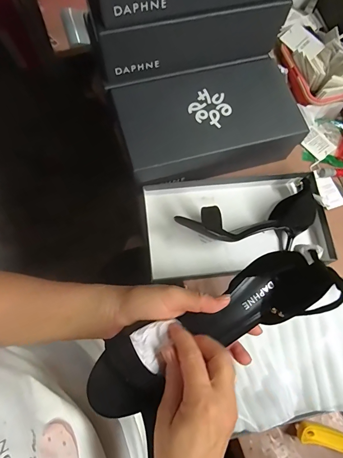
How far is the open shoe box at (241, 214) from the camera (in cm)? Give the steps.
Opposite edges: (147, 236), (325, 214)
Actual span ≈ 30.4 cm
Apparent span = √((325 − 147)² + (236 − 214)²) = 179 px
Focal length ≈ 320 px
Distance = focal length × actual span ÷ apparent span = 320 × 30.4 ÷ 179 = 54.3 cm
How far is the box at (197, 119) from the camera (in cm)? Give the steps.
Opposite edges: (125, 142), (298, 105)
Actual span ≈ 31.1 cm
Apparent span = √((298 − 125)² + (142 − 105)²) = 177 px
Distance = focal length × actual span ÷ apparent span = 320 × 31.1 ÷ 177 = 56.2 cm
